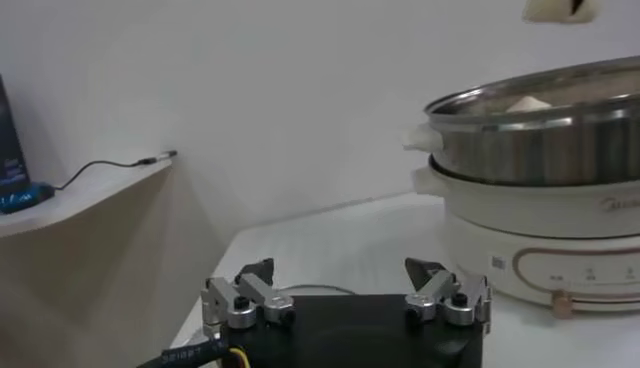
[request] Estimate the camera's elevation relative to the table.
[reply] 28.8 centimeters.
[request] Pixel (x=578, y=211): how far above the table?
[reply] 12.3 centimeters.
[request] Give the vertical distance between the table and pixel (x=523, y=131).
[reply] 20.2 centimeters.
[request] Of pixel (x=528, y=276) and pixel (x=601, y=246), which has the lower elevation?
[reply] Pixel (x=528, y=276).
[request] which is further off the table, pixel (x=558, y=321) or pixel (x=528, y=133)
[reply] Pixel (x=528, y=133).
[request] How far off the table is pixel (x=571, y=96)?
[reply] 17.9 centimeters.
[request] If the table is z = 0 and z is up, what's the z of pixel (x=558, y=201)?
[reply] 13.3 centimeters.
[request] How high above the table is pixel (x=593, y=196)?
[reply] 13.8 centimeters.
